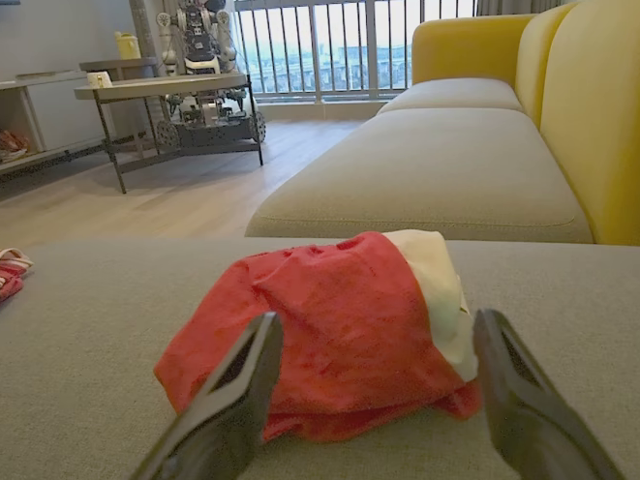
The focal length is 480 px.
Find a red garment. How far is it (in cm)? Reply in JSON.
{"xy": [366, 370], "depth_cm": 24.8}
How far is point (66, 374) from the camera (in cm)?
34.5
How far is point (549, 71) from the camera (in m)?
1.495
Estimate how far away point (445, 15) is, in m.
3.688
